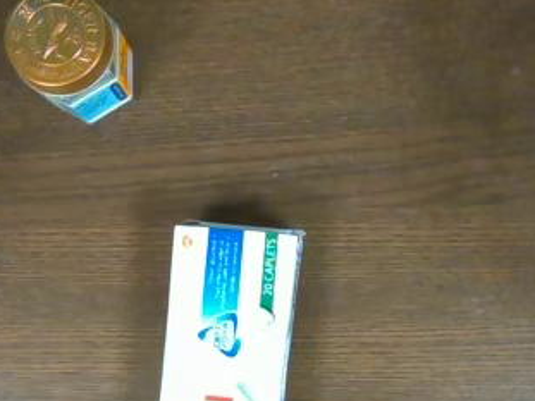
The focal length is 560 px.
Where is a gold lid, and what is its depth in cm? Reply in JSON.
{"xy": [55, 31], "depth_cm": 20.7}
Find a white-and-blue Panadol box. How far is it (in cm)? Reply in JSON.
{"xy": [234, 262], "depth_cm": 22.3}
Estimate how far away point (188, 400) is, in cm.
22.1
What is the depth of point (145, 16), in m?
0.259
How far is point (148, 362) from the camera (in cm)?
25.3
